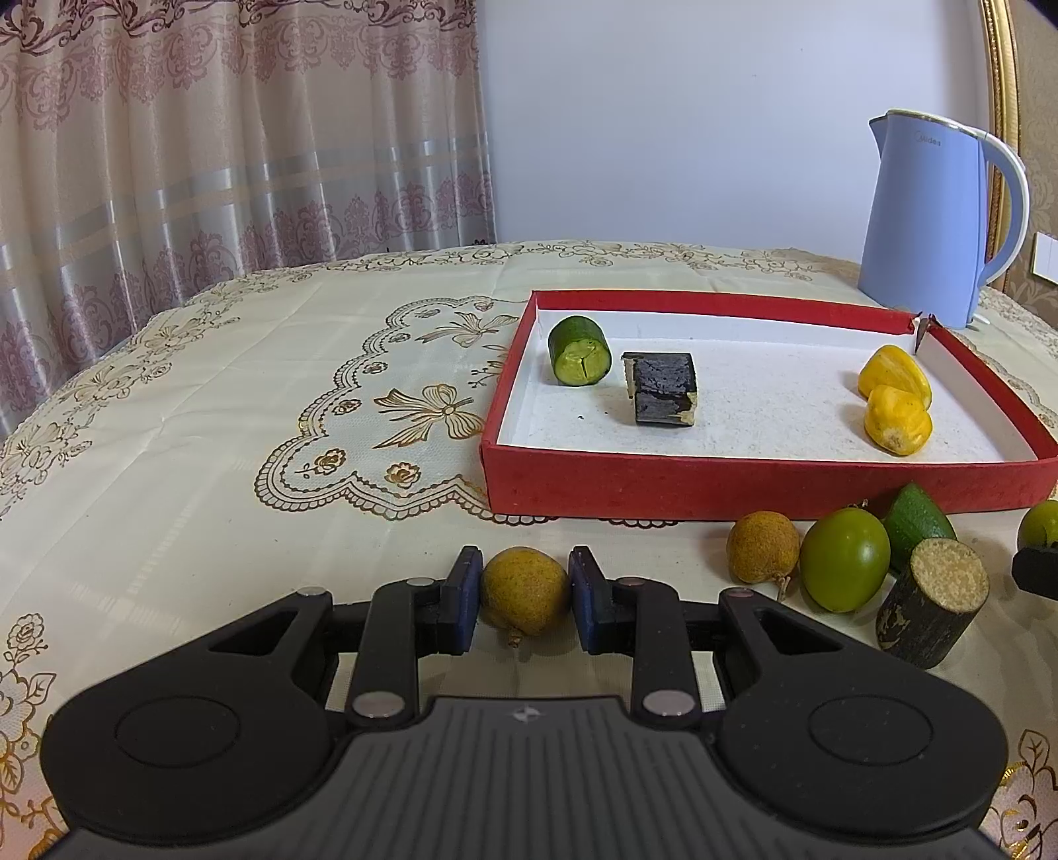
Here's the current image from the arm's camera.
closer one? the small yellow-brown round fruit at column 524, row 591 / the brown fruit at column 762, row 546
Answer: the small yellow-brown round fruit
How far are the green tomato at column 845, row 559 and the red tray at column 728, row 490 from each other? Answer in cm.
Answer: 5.3 centimeters
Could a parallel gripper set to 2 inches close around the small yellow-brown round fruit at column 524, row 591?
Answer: yep
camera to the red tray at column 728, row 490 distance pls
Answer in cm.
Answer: 17.3 centimeters
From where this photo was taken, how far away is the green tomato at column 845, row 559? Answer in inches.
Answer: 5.2 inches
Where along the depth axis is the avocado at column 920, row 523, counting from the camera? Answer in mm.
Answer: 140 millimeters
